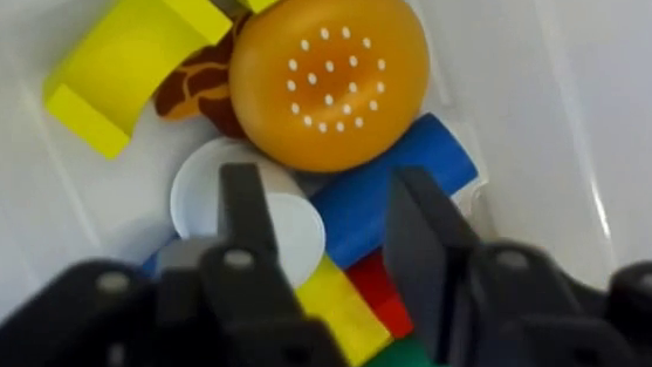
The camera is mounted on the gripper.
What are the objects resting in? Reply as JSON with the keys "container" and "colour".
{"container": "bin", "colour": "white"}

Give the depth of pixel (135,245) relative to the camera. Give it in cm. Just the number.
31.8

Estimate how far from the lens the blue block at pixel (363,212) is. Give it in cm. Just the number.
31.1

From the camera, how far is pixel (84,106), in cm? Just the number.
26.2

How far from the camera would you say the toy bun at pixel (331,72) is, in cm? Just the number.
28.8

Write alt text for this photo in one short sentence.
A dark robot gripper reaches over a toy burger bun and colourful blocks in a pale bin.

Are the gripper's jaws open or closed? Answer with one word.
Open

